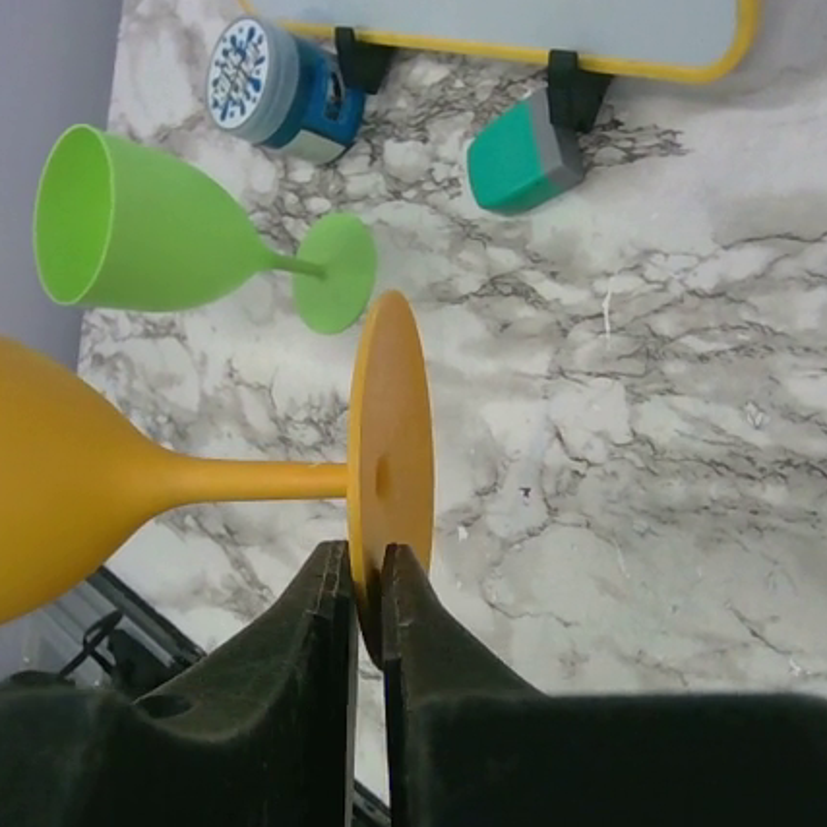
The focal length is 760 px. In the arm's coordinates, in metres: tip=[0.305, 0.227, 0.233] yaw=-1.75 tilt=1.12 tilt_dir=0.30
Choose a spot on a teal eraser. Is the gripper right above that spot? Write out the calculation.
Teal eraser: pixel (523, 161)
Spot straight below the gripper: (757, 525)
Gap right in the picture ≈ -0.086 m
Gap up in the picture ≈ 0.168 m
Picture right, in the arm's axes = (cos(yaw), sin(yaw)) = (cos(-1.75), sin(-1.75)) = (-0.178, -0.984)
Picture up, in the arm's axes = (-sin(yaw), cos(yaw)) = (0.984, -0.178)
Move = gap right · picture right + gap up · picture up = -0.086 · (-0.178, -0.984) + 0.168 · (0.984, -0.178) = (0.181, 0.055) m
New position = tip + move = (0.305, 0.227) + (0.181, 0.055) = (0.486, 0.282) m
Distance to move = √(0.181² + 0.055²) = 0.189 m
Lined up (within 0.02 m)? 0.189 ≥ 0.02, so no
